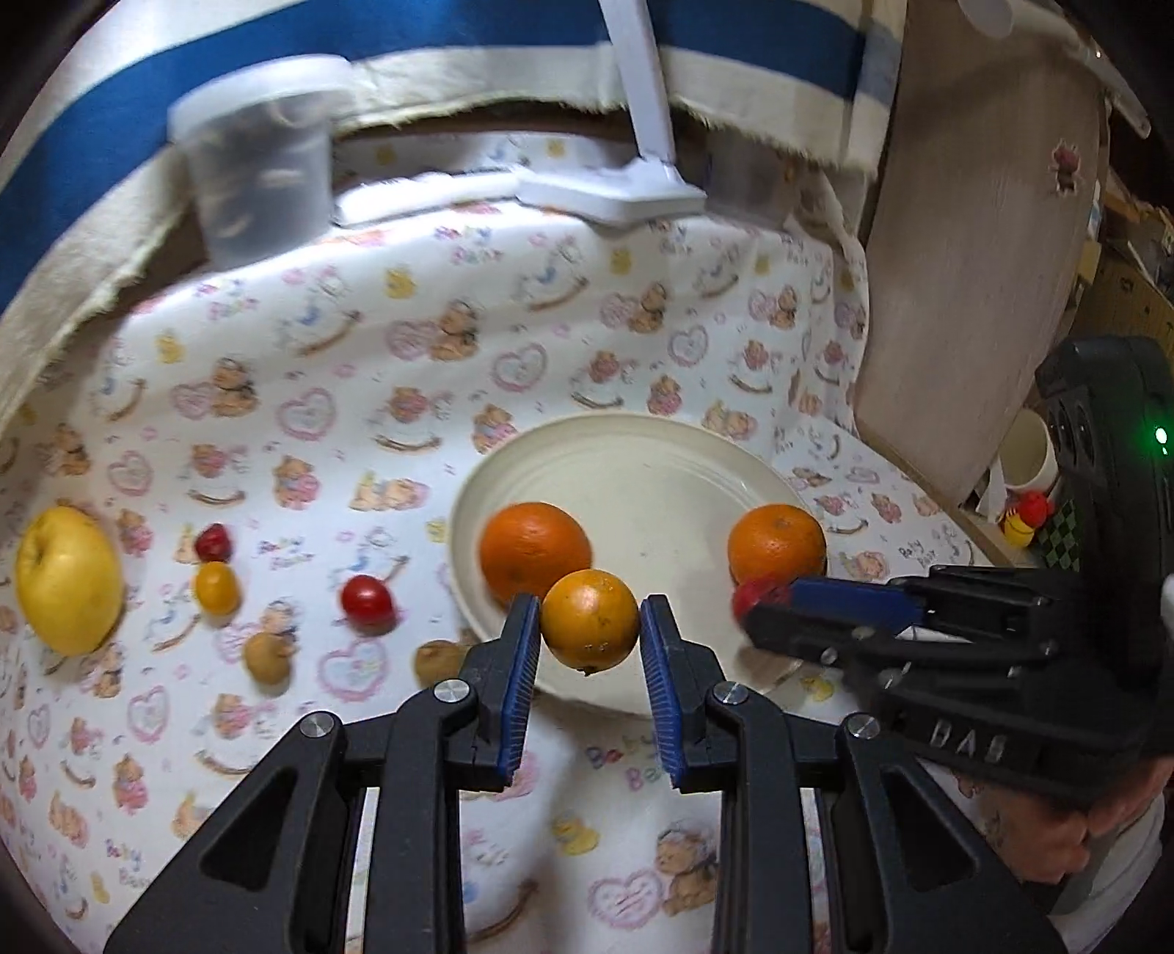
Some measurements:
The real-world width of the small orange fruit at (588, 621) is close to 27 millimetres.
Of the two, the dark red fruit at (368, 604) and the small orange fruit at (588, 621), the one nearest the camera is the small orange fruit.
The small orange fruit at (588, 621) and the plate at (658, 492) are 164 millimetres apart.
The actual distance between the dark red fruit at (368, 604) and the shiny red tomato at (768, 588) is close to 180 millimetres.
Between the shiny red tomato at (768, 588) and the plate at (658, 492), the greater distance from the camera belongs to the plate.
